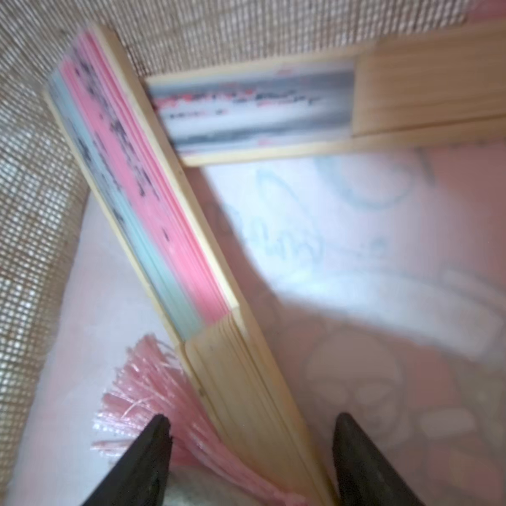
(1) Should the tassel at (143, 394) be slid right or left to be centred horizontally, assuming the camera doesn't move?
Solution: right
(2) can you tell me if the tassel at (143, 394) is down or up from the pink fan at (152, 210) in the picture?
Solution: down
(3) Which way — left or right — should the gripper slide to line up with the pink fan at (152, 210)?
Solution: left
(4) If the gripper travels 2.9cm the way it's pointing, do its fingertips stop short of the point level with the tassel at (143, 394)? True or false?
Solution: False.
